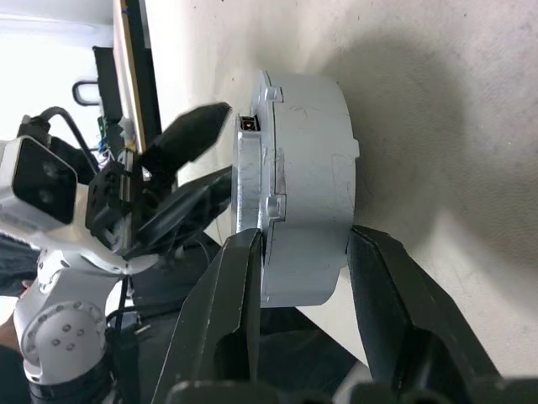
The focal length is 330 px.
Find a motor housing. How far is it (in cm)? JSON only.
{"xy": [294, 184], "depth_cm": 8.9}
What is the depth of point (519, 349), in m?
0.089
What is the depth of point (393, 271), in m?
0.071
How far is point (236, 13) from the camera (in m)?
0.213
